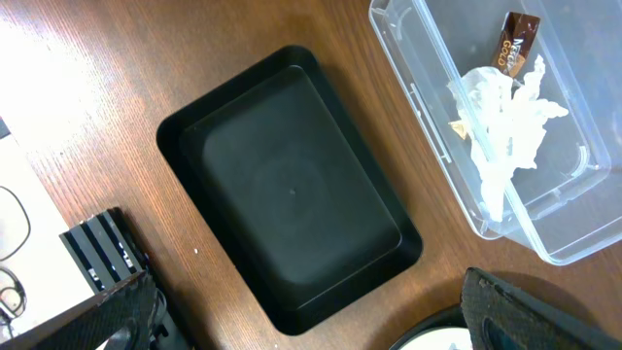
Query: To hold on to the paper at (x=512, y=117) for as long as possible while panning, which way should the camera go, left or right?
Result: right
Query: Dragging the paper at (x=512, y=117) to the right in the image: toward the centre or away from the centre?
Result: away from the centre
